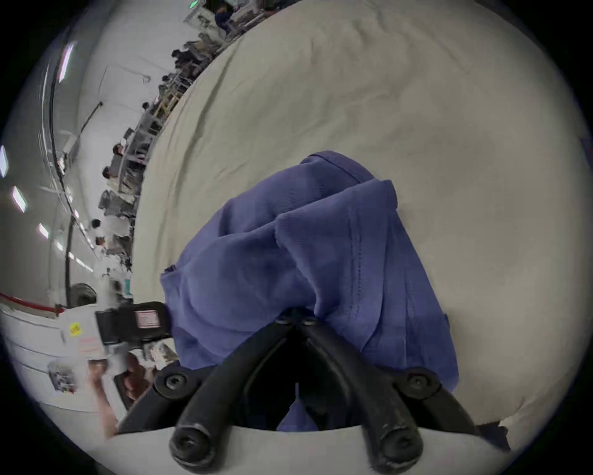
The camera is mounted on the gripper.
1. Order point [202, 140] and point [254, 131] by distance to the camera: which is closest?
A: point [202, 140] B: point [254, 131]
B
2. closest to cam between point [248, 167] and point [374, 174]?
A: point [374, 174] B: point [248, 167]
A
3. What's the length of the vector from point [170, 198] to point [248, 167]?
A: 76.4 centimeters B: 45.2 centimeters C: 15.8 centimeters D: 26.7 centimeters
D
